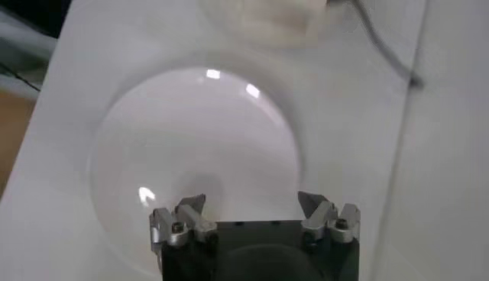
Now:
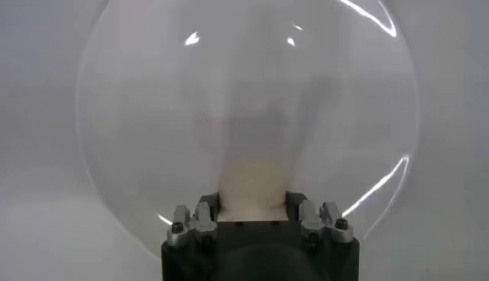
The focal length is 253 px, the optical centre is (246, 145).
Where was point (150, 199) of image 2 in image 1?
[121, 212]
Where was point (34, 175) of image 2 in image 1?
[48, 177]
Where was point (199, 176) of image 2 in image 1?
[157, 205]
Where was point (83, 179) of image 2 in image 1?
[80, 188]
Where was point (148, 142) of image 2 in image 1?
[130, 176]
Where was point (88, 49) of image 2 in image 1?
[110, 113]
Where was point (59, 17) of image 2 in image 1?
[95, 81]
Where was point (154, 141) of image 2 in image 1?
[134, 176]
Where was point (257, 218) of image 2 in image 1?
hidden
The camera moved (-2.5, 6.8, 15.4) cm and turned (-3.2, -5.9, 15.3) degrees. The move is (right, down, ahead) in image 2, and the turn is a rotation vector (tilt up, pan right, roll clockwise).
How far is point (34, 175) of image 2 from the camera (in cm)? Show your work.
Match in image 1: (48, 177)
Lens distortion: small
Without the rotation = (48, 177) rotated by (3.2, 5.9, -15.3) degrees = (101, 205)
Shift in x = 101 - 34 = 67 px
Pixels from centre = 101 - 246 = -145 px
Depth = (focal length * move right - pixels from centre * move ahead) / shift = (253 * (-2.5) - (-145) * 15.4) / 67 = (-632.5 - (-2233)) / 67 = 1600.5 / 67 = 23.9 cm
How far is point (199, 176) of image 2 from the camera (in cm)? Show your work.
Match in image 1: (157, 205)
Lens distortion: small
Without the rotation = (157, 205) rotated by (3.2, 5.9, -15.3) degrees = (202, 206)
Shift in y = 206 - 176 = 30 px
Pixels from centre = 206 - 145 = 61 px
Depth = (focal length * move down - pixels from centre * move ahead) / shift = (253 * 6.8 - 61 * 15.4) / 30 = (1720.4 - 939.4) / 30 = 781 / 30 = 26.0 cm
